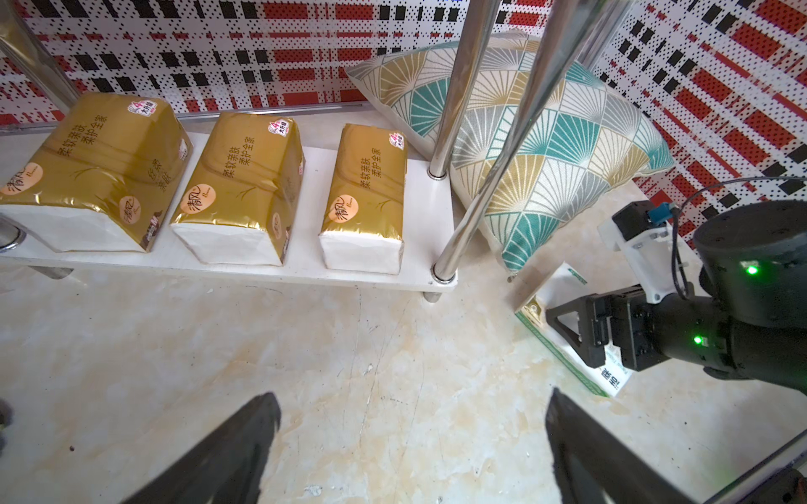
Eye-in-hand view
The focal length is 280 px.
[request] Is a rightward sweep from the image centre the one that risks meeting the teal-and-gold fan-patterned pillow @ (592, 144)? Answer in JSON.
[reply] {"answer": "yes"}
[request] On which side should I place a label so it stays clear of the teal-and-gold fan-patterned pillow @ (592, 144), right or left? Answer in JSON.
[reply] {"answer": "left"}
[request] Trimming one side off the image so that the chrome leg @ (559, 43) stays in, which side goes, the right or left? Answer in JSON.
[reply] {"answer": "left"}
